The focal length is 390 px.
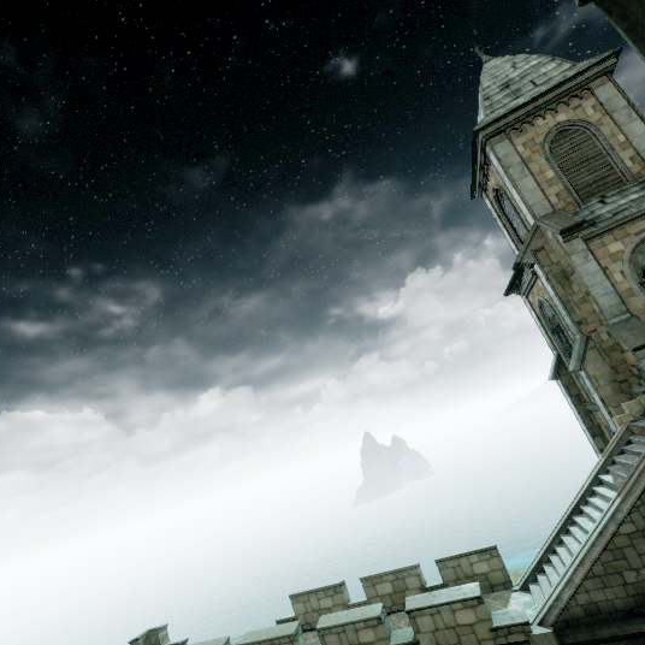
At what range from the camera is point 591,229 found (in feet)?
49.9

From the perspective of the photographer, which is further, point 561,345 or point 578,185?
point 561,345

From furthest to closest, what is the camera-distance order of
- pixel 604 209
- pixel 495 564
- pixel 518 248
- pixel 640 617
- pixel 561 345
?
pixel 518 248, pixel 561 345, pixel 604 209, pixel 495 564, pixel 640 617

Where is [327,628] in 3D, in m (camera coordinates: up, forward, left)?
(-9.70, 11.57, -0.14)

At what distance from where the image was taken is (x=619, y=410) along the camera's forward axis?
47.6 ft

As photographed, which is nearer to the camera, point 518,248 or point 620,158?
point 620,158

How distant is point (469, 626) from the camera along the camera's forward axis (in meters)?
10.5

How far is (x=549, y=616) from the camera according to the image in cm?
1026

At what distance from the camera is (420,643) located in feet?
35.3

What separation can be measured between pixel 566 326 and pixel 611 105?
29.7 ft

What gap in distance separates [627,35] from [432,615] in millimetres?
13607

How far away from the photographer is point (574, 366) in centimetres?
1521

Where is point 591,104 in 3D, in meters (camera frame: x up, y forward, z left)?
(8.87, 17.21, -10.97)

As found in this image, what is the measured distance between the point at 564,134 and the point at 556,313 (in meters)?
7.50

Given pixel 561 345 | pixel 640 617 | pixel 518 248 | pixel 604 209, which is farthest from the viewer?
pixel 518 248

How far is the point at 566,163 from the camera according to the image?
17.1 m

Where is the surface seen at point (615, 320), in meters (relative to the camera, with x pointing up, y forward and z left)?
(-0.03, 14.43, -10.35)

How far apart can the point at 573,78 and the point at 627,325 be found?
10686mm

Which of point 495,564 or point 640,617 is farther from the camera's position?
point 495,564

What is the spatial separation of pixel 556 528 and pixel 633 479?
13.1 feet

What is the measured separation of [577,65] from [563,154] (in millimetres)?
4228

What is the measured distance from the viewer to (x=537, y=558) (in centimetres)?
1302

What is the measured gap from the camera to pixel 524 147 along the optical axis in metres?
17.7
